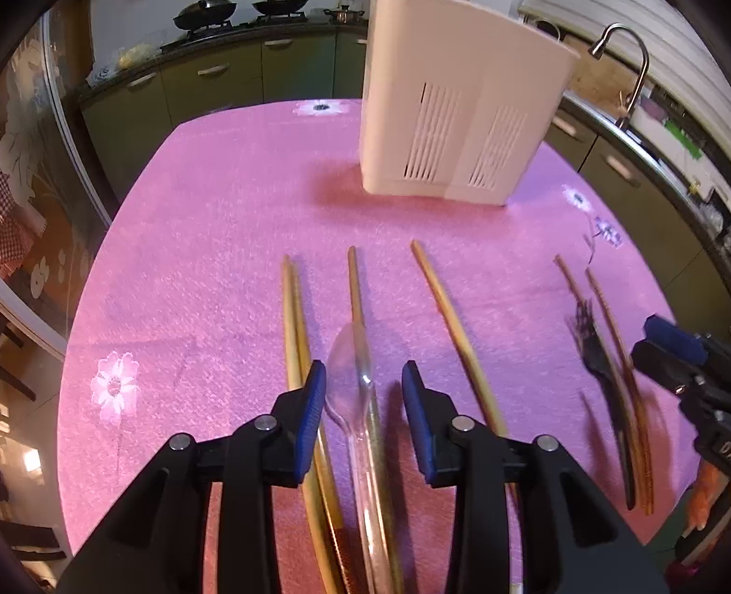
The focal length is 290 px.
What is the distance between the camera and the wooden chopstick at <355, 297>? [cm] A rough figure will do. 16 cm
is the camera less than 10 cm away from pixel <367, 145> no
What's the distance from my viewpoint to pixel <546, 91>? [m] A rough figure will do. 0.13 m
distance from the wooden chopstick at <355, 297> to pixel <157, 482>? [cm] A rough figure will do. 13 cm
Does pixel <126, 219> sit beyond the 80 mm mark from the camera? yes
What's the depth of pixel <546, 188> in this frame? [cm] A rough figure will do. 27 cm
